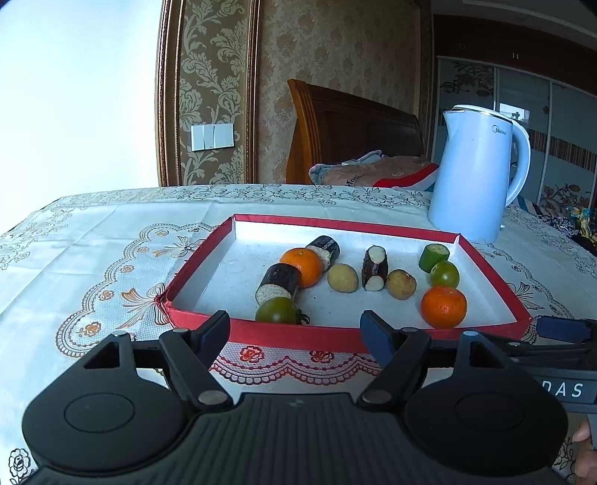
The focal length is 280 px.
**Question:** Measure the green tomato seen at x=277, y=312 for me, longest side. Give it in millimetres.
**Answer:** ~30 millimetres

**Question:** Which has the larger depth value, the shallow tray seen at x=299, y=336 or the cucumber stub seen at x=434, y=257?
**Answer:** the cucumber stub

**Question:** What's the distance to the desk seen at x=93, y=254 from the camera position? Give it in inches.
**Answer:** ~12.4 inches

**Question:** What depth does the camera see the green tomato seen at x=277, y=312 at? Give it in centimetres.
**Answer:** ~19.9 centimetres

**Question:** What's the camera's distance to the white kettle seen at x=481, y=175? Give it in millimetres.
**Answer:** ~381 millimetres

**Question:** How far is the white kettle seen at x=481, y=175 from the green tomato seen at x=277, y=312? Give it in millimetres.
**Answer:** ~408 millimetres

